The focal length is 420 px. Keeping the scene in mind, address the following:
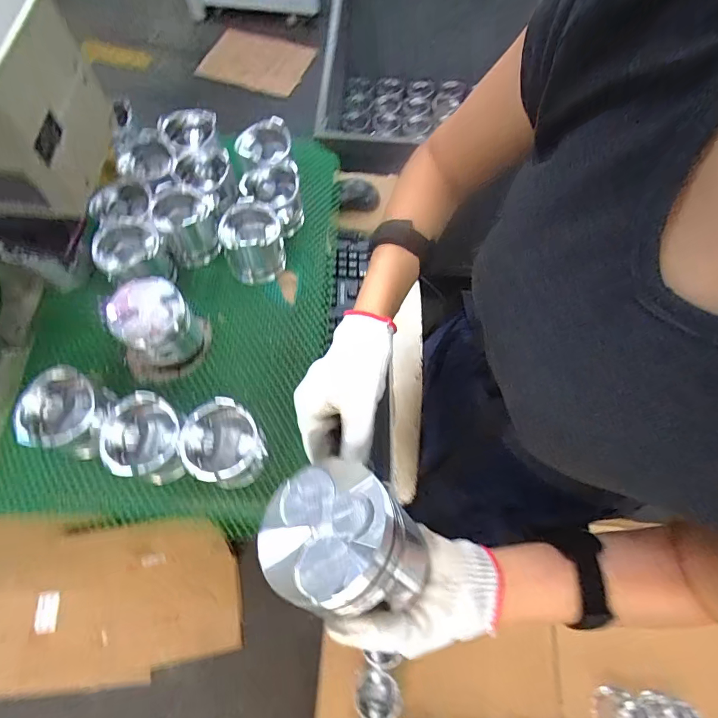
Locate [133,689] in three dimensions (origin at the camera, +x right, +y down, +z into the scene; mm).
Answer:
(-601, 880, 1129)

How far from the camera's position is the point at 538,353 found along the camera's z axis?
0.276 m

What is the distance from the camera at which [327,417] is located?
1.140ft

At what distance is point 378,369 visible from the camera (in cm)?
35.2

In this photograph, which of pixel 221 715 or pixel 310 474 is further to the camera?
pixel 221 715

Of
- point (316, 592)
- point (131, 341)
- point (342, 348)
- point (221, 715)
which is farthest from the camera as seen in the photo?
point (221, 715)

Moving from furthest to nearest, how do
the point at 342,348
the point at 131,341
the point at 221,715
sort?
the point at 221,715
the point at 131,341
the point at 342,348

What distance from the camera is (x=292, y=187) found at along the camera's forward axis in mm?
727

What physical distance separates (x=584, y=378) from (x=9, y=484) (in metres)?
0.666

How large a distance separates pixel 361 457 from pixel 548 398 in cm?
14.7

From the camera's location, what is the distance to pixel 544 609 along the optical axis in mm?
321

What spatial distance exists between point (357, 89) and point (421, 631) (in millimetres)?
1706

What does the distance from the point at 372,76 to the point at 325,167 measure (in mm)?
994

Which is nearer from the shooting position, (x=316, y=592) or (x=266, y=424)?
(x=316, y=592)

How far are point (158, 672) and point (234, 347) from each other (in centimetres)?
105.7

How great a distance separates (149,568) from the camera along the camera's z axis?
1166mm

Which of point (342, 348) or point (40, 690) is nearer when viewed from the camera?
point (342, 348)

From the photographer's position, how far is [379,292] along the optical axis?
0.393 metres

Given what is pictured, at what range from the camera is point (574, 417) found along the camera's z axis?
254 mm

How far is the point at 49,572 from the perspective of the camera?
117.6 cm

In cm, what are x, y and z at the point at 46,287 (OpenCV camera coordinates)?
(-48.5, -11.1, 66.0)

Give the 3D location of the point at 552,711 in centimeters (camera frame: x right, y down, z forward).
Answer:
(43.0, 78.5, 94.5)

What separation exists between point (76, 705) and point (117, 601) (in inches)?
10.50
